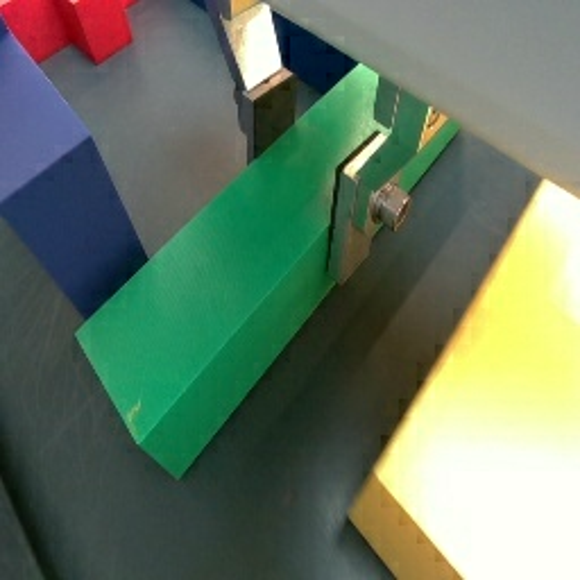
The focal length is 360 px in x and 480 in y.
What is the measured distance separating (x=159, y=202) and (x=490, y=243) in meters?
0.165

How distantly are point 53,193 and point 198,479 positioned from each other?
8.6 cm

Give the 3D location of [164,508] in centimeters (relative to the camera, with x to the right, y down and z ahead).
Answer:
(-4.2, 5.7, 12.5)

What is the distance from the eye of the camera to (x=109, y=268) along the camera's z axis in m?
0.133

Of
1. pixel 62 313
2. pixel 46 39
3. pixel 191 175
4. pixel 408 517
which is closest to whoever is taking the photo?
pixel 408 517

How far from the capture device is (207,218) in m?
0.122

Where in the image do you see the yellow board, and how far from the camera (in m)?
(488, 431), 0.080 m

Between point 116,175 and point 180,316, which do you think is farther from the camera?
point 116,175

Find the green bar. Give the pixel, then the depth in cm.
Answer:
(227, 295), 11.0 cm

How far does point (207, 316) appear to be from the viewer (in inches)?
4.21

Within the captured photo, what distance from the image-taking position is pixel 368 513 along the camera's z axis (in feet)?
0.314

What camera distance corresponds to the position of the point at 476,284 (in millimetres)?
159

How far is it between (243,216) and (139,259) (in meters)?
0.049

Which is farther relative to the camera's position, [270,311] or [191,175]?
[191,175]

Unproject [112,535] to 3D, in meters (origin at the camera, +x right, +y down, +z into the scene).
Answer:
(-0.059, 0.063, 0.122)

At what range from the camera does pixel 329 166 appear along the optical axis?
0.426 feet

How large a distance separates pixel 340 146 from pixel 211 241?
5.6 centimetres

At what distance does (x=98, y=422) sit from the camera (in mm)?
138

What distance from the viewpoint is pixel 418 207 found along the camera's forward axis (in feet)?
0.585
